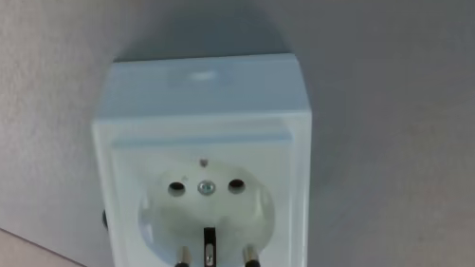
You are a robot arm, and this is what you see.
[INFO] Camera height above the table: 187 millimeters
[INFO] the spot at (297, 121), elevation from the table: 43 millimeters
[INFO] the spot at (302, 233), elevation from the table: 46 millimeters
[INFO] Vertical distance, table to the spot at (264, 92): 29 millimeters
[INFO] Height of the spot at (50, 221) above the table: 0 millimeters
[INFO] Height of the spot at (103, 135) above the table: 43 millimeters
